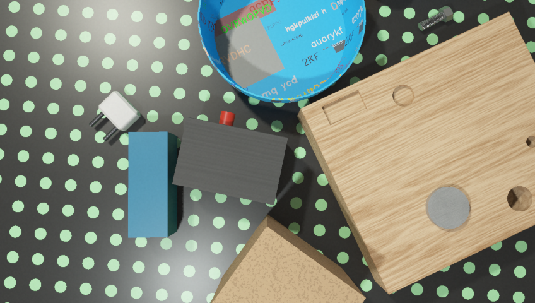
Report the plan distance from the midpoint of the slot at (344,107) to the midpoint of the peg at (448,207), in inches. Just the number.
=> 4.7
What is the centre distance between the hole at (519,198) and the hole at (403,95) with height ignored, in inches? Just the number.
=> 5.1
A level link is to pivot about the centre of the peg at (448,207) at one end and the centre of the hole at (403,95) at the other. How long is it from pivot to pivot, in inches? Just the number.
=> 4.0
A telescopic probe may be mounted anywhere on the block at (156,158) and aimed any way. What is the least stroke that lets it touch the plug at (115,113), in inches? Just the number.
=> 0.5
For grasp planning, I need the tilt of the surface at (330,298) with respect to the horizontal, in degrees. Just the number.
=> 0
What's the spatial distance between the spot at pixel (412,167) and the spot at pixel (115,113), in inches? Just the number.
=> 10.7
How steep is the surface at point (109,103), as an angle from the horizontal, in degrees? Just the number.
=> 1
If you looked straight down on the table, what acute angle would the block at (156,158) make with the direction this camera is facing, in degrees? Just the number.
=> 0
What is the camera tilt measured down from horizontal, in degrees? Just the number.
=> 87
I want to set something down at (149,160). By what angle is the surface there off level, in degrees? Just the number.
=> 0
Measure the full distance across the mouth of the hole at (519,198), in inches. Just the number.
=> 0.8
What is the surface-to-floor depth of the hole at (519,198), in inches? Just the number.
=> 1.3
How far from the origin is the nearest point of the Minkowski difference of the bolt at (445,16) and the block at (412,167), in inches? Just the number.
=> 0.8
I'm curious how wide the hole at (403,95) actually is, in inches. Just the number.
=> 0.7
